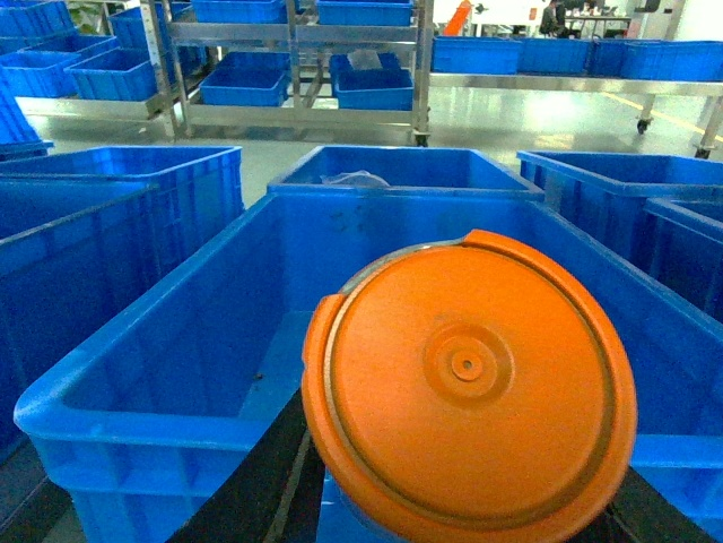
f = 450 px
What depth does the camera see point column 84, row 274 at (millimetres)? 440
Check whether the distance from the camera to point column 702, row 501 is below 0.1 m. no
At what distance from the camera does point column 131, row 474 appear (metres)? 0.173
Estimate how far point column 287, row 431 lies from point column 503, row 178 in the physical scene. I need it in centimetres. 71.7
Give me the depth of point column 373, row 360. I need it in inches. 2.5
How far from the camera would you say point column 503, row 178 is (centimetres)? 72.2
